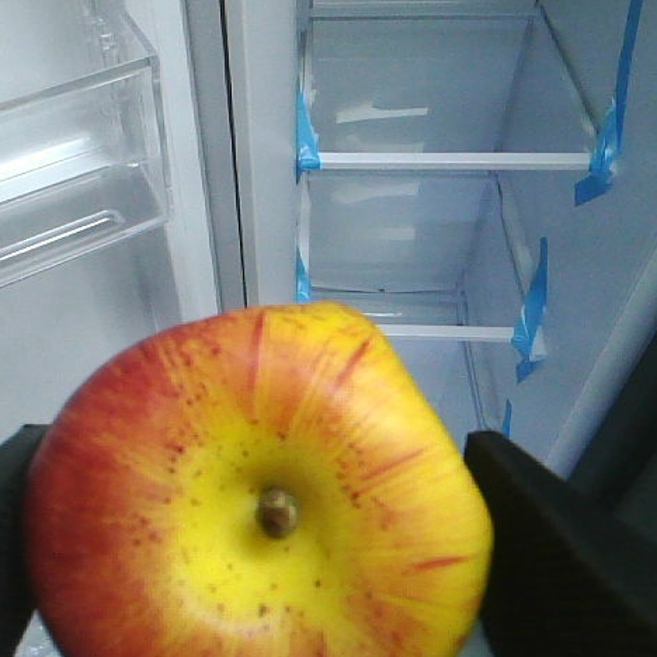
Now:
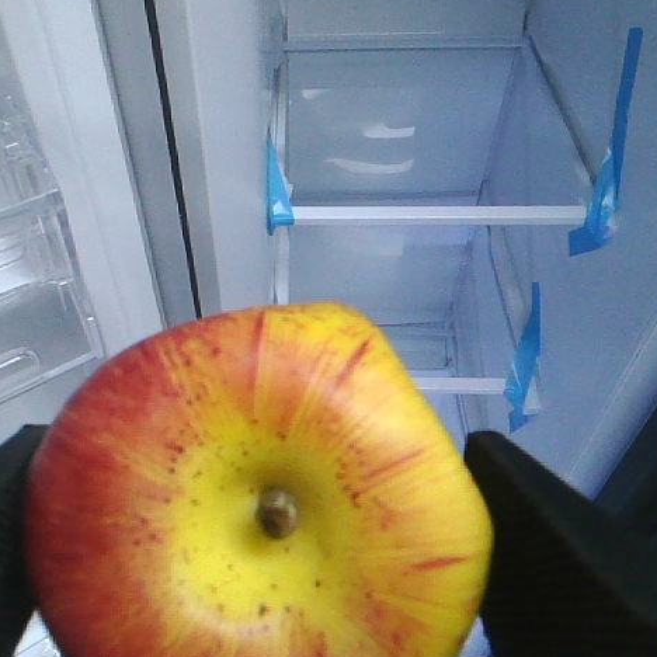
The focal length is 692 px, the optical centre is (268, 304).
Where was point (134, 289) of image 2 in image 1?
[188, 190]
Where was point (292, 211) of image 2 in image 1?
[318, 156]
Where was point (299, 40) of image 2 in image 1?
[324, 7]
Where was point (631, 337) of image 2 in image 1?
[628, 270]
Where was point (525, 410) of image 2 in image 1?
[532, 357]
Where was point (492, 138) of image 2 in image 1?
[504, 105]
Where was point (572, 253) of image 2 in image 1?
[576, 203]
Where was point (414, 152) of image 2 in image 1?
[430, 118]
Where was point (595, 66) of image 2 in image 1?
[602, 26]
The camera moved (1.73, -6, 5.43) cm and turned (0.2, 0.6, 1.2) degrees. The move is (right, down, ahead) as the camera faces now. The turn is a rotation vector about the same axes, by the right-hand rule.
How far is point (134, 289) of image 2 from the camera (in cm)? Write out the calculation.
Same point in image 1: (188, 190)
Lens distortion: small
Corrected for the turn = (188, 190) rotated by (-0.2, -0.6, -1.2) degrees = (178, 194)
Shift in y = 194 − 289 = -95 px
Pixels from centre = 194 − 304 = -110 px
Depth = (focal length × move down − pixels from centre × move ahead) ÷ shift = (692 × (-6) − (-110) × 5.43) ÷ (-95) = (-4152 − (-597.3)) ÷ (-95) = -3554.7 ÷ (-95) = 37.4 cm
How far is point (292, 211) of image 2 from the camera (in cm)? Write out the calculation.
Same point in image 1: (318, 156)
Lens distortion: small
Corrected for the turn = (318, 156) rotated by (-0.2, -0.6, -1.2) degrees = (308, 158)
Shift in y = 158 − 211 = -53 px
Pixels from centre = 158 − 304 = -146 px
Depth = (focal length × move down − pixels from centre × move ahead) ÷ shift = (692 × (-6) − (-146) × 5.43) ÷ (-53) = (-4152 − (-792.78)) ÷ (-53) = -3359.22 ÷ (-53) = 63.4 cm
